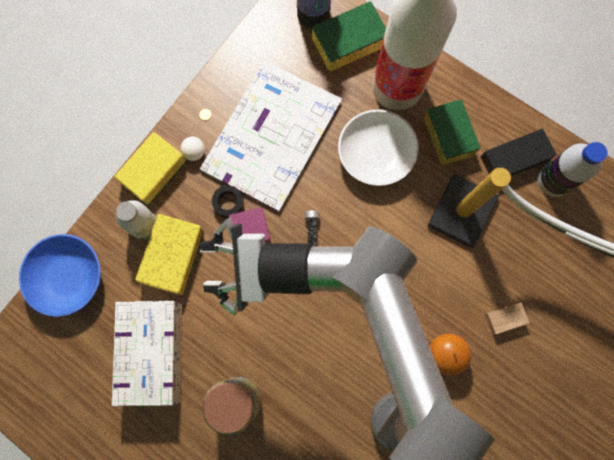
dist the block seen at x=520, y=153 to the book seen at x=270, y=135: 41.0 cm
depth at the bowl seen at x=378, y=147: 103.3 cm
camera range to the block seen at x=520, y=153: 100.5 cm
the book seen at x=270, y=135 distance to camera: 102.8 cm
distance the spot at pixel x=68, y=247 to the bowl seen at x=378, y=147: 54.8 cm
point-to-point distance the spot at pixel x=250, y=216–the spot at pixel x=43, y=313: 36.5 cm
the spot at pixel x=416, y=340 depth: 61.2 cm
